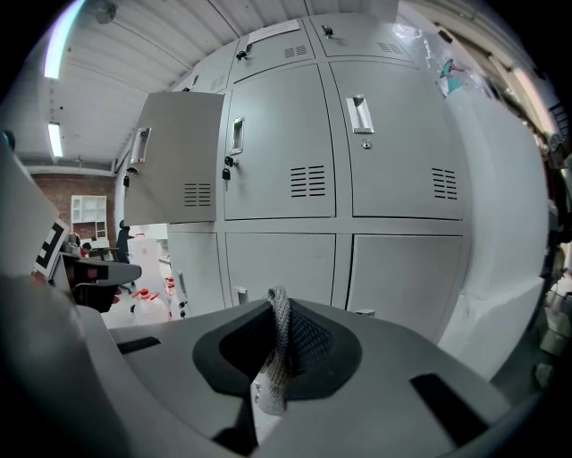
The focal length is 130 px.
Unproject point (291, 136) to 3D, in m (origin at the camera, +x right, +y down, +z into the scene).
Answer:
(0.014, -0.204, 0.259)

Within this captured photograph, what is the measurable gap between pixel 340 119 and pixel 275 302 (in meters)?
0.338

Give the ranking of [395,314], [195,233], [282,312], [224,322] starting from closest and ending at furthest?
1. [224,322]
2. [282,312]
3. [395,314]
4. [195,233]

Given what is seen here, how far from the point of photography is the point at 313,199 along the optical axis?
10.10 inches

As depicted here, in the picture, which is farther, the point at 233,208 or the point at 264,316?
the point at 233,208

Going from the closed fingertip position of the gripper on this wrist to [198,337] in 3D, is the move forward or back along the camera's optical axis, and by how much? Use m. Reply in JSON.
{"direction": "back", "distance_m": 0.061}

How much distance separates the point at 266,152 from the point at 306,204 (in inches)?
5.92

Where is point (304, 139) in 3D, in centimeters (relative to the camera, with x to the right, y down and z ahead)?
(4.0, -19.0, 25.2)

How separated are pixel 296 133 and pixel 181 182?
0.303 m

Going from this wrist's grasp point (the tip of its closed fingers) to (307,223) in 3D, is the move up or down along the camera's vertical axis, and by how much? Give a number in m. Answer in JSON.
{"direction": "up", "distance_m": 0.067}

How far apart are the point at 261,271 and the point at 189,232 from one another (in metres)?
0.276

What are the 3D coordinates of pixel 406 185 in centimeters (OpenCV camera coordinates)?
(23.0, -8.6, 20.0)

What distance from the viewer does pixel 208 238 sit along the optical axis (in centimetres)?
34.6

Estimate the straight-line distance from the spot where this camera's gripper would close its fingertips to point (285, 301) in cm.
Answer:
1.7

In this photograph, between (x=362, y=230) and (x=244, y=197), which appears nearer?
(x=362, y=230)

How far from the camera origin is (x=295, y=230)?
0.890 ft

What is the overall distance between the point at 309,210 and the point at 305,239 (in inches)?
2.25

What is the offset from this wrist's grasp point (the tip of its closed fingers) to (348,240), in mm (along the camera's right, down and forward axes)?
(125, -35, 135)

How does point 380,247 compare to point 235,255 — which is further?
point 235,255

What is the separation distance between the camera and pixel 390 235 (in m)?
0.213

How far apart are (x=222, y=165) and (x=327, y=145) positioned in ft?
0.864

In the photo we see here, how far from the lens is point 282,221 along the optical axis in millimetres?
278

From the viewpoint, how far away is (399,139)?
0.193 m

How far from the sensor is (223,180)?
0.319 metres

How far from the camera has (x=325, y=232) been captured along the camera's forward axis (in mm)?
253

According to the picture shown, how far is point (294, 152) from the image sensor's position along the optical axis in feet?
0.854

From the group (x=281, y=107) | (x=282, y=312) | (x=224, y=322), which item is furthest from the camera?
(x=281, y=107)
